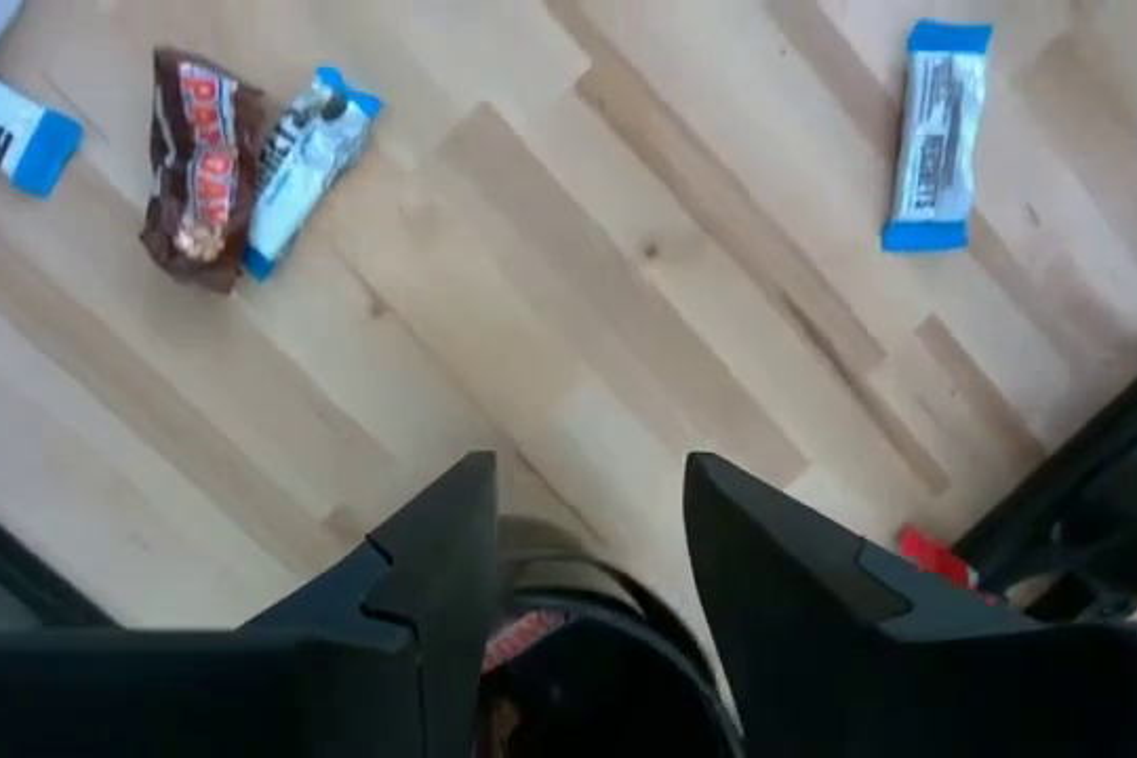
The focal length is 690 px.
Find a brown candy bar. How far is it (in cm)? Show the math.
Position in the image: (207, 125)
Opposite edges: (197, 283), (212, 63)
Size in the image = sqrt((212 - 197)^2 + (283 - 63)^2) = 221 px
True size ≈ 8.1 cm
Distance = focal length * true size / size in the image = 690 * 8.1 / 221 = 25.3 cm
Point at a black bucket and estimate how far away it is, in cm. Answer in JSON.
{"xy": [601, 687], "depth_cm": 30.9}
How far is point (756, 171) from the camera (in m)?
0.30
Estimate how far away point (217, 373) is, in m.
0.29
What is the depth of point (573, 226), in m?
0.29
